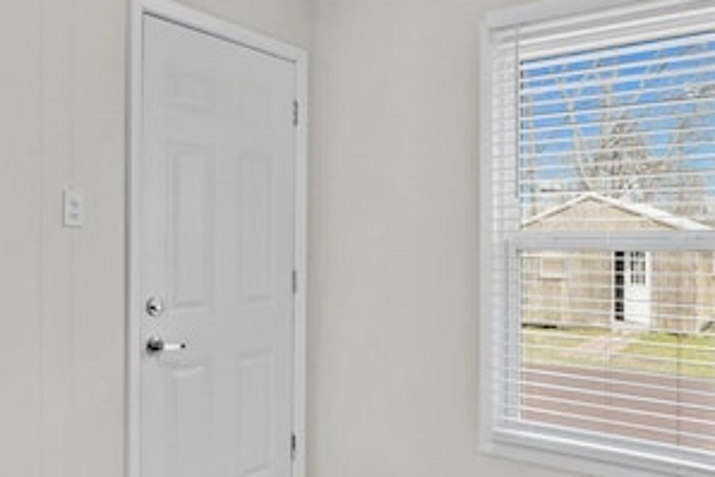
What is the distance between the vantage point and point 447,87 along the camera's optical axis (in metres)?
3.03

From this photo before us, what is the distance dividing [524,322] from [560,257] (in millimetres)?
286

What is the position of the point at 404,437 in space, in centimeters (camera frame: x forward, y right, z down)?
(315, 19, 84)

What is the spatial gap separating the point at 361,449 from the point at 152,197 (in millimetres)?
1449

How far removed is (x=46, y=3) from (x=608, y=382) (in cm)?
224

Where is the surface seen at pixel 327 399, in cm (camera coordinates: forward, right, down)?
(338, -14, 73)

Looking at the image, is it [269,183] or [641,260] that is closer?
[641,260]

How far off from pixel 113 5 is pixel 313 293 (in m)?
1.50

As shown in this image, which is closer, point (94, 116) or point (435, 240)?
point (94, 116)

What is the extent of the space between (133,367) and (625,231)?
176 cm

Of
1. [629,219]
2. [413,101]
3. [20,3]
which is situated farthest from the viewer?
[413,101]

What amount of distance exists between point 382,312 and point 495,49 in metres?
1.17

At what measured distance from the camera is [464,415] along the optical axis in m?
2.98

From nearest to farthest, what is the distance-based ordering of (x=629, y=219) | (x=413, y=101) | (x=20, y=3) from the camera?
(x=20, y=3) → (x=629, y=219) → (x=413, y=101)

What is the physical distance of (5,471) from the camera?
2.17 m

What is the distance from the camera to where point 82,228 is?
7.80 ft

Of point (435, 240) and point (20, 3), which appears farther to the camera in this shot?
point (435, 240)

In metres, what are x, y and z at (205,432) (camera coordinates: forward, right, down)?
(2.86, -0.59, 0.75)

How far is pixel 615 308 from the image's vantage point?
2629 mm

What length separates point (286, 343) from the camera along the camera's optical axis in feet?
10.7

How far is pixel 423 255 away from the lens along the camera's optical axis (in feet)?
10.1

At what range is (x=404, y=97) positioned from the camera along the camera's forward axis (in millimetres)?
3150

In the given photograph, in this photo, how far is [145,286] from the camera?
2604mm
